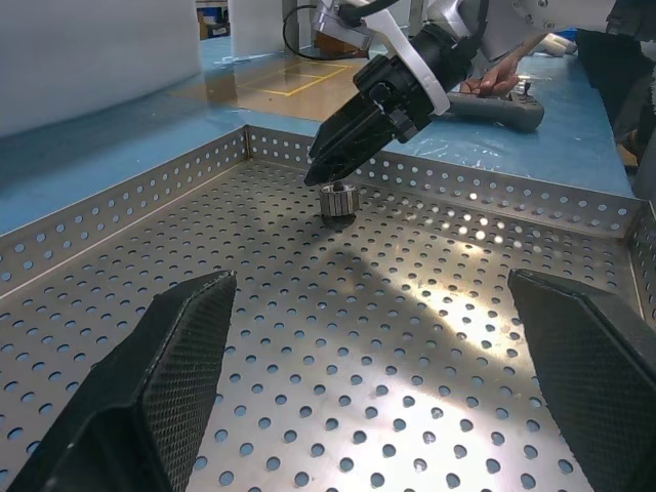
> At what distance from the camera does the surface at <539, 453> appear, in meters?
around 0.180 m
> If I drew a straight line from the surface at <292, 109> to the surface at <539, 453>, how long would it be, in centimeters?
around 56.4 cm
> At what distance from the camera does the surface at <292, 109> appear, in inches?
around 24.6 in
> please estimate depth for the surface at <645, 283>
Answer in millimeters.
around 268 mm
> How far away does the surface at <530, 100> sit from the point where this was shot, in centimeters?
around 57.1 cm
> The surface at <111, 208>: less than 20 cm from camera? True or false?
false
